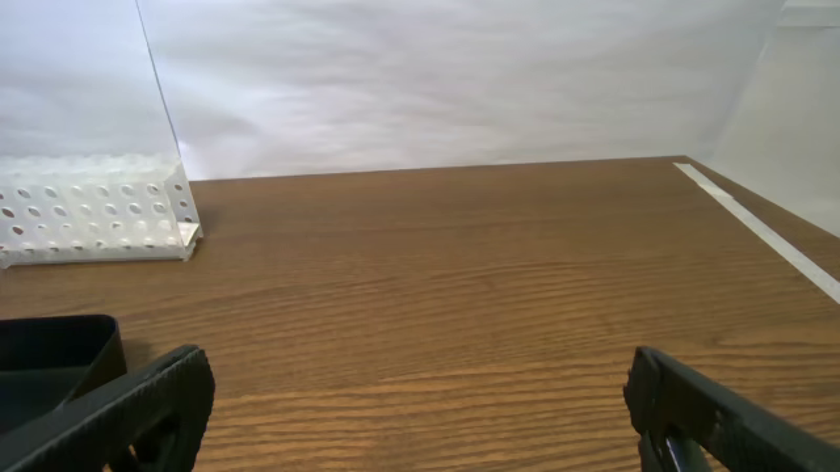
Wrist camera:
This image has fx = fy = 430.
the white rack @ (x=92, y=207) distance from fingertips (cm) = 44.1
